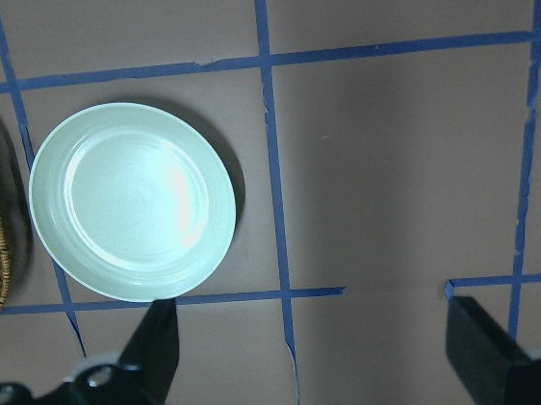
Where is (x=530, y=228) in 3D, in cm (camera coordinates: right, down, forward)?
(25.8, 2.6, 44.1)

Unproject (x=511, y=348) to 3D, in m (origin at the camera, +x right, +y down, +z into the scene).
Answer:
(0.060, 0.036, 0.111)

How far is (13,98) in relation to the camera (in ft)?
1.410

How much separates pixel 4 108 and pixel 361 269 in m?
0.385

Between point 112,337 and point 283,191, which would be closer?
point 283,191

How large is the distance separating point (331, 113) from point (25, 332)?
415 millimetres

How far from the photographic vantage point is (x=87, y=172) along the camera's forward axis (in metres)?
0.439

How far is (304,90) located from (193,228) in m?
0.172

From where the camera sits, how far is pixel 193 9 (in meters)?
0.397

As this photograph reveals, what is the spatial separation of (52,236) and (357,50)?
34.2 cm

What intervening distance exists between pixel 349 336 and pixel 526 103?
0.291 meters

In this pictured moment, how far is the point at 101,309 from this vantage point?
1.629ft

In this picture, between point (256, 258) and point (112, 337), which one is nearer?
point (256, 258)

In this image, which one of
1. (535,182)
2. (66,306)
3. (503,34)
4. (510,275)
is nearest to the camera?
(503,34)

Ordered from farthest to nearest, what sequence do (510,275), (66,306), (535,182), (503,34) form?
(66,306) > (510,275) > (535,182) > (503,34)

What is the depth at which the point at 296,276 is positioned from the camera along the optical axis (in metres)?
0.471

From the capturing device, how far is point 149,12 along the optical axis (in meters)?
0.399

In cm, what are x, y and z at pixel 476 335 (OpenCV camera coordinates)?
(5.6, 3.7, 12.3)

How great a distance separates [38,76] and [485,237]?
1.502ft

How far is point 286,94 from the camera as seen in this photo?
1.359 feet

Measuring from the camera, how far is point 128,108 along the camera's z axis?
0.404 metres

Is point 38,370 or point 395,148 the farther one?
point 38,370

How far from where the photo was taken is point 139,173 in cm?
43.8
